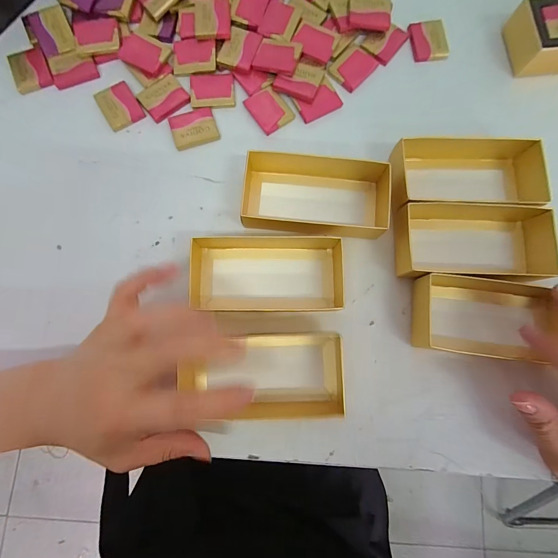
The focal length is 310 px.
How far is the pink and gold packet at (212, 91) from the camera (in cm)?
27.9
